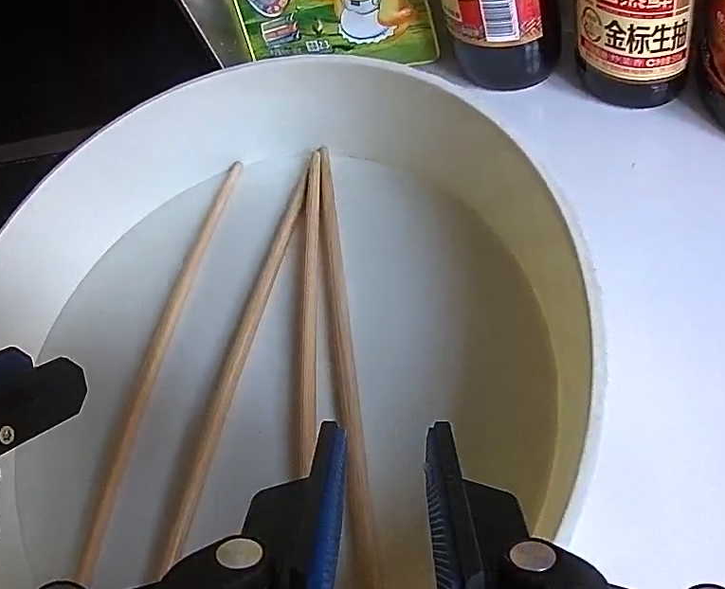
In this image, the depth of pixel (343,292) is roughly 24.1 cm.
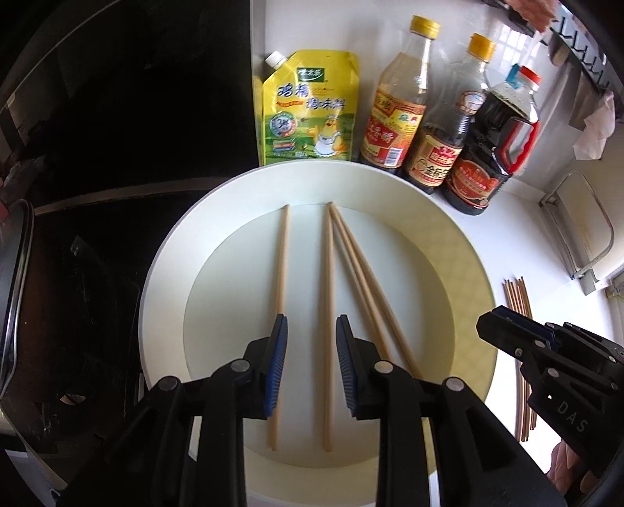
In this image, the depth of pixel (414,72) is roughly 18.5 cm.
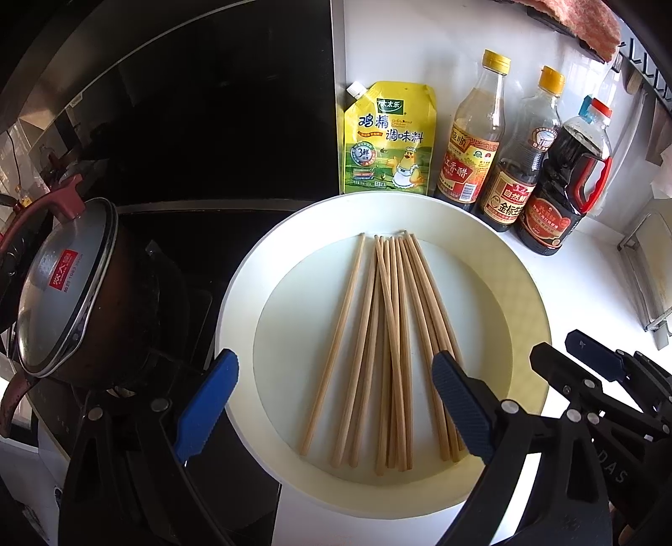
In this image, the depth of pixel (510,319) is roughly 22.5 cm.
